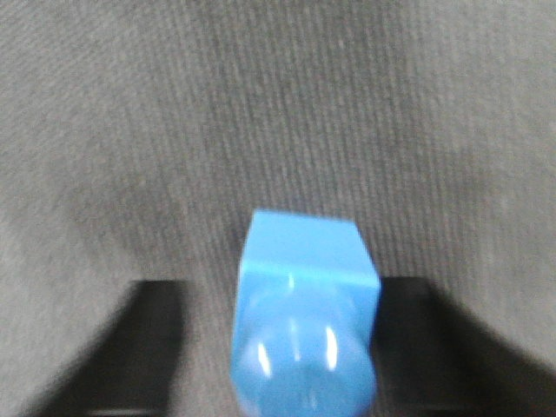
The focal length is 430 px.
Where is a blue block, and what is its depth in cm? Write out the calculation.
Pixel: (309, 286)
Opposite edges: (235, 312), (374, 319)
Apparent size = sqrt((374 - 235)^2 + (319 - 312)^2) = 139 px
Physical size ≈ 3.1 cm
Distance = focal length * physical size / apparent size = 430 * 3.1 / 139 = 9.6 cm
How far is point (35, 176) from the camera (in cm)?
14.2
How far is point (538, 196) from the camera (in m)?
0.131
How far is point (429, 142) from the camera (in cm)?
13.0
